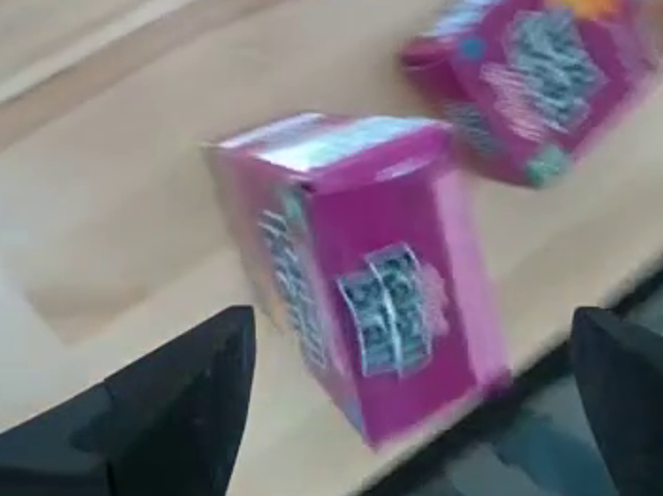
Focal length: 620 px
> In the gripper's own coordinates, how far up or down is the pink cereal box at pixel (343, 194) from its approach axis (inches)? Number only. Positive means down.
-0.7
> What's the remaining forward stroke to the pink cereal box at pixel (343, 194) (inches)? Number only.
1.2
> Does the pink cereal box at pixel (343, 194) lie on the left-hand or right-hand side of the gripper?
left
